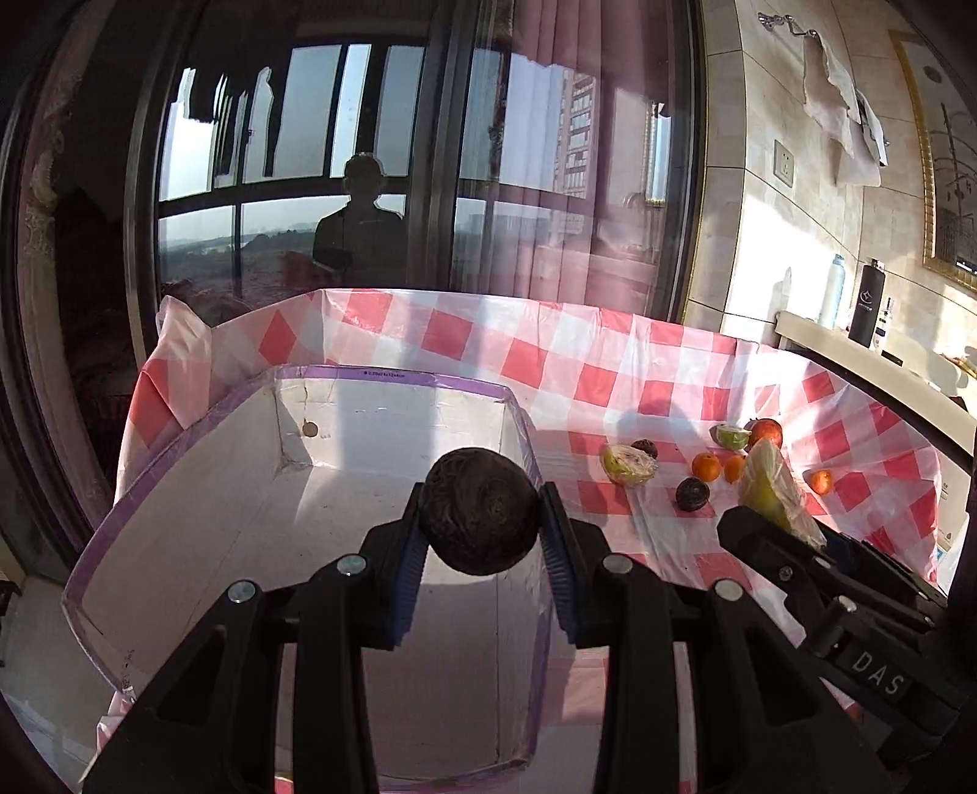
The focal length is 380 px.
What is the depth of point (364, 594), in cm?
6.9
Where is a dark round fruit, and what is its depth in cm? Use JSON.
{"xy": [480, 502], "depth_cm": 10.2}
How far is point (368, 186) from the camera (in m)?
0.519
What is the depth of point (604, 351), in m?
0.518
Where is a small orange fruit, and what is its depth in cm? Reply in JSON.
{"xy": [707, 467], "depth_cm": 42.3}
